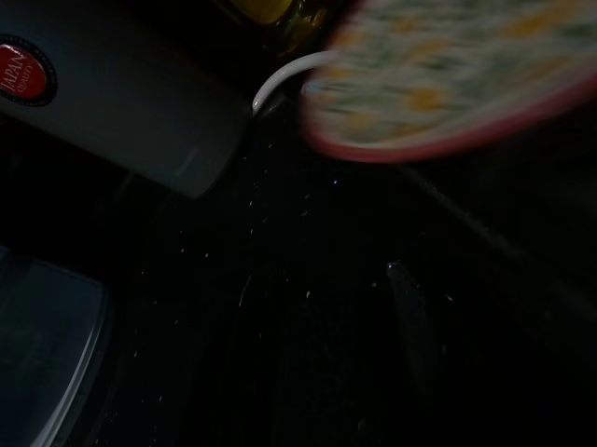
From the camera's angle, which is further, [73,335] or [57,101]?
[73,335]

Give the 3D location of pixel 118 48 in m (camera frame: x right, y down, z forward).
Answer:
(-0.136, -0.126, 0.275)

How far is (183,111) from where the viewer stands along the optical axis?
0.305 m

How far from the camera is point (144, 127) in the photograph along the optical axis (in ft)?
0.976

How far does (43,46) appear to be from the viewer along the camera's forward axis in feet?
0.822

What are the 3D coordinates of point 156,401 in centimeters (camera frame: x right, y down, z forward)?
(-9.8, 12.0, 25.1)

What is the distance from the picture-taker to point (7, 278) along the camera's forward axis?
1.230 ft

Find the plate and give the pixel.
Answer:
(449, 84)

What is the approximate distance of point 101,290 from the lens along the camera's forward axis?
405mm

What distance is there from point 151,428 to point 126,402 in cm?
6.9

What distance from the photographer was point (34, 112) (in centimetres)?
27.4

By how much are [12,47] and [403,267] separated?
28.5cm

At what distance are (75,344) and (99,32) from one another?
283 mm

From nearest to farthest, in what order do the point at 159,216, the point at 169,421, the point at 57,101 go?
the point at 169,421 → the point at 57,101 → the point at 159,216

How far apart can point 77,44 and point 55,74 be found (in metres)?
0.026

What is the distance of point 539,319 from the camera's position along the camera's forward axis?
0.381 feet

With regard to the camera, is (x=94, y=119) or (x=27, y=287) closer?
(x=94, y=119)

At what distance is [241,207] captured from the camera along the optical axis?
0.933ft
